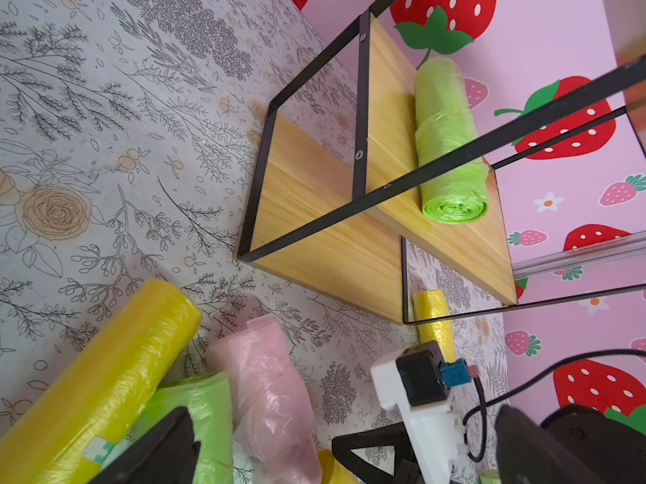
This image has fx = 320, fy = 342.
In image terms, to be aligned with the gripper, the yellow plastic roll @ (50, 455) must travel to the right.
Toward the yellow plastic roll @ (50, 455), the green roll @ (455, 195) needs a camera-frame move of 0.242m to the left, 0.139m down and 0.073m back.
